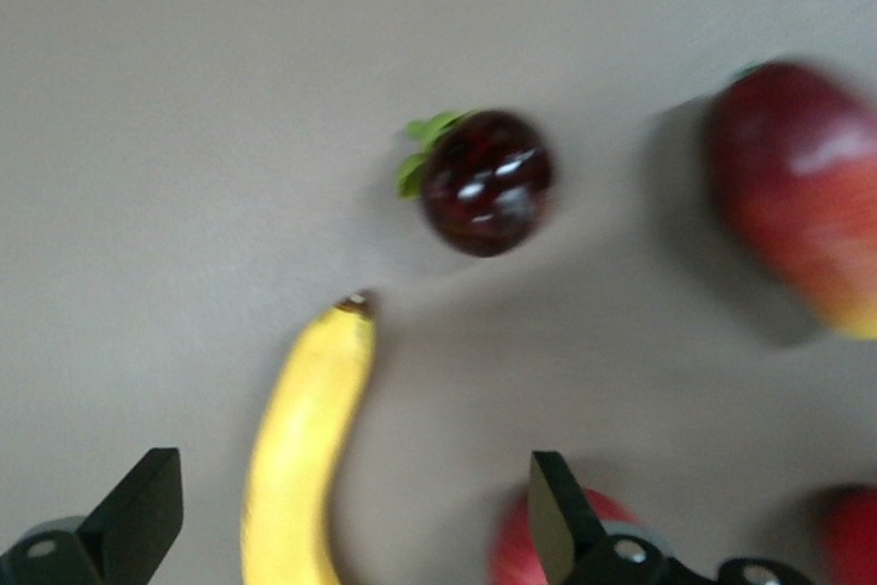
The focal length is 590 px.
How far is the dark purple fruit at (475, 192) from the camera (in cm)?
24.3
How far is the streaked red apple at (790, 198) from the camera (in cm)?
23.8
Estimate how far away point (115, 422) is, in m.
0.301
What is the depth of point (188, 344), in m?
0.296
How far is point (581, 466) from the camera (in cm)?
28.6
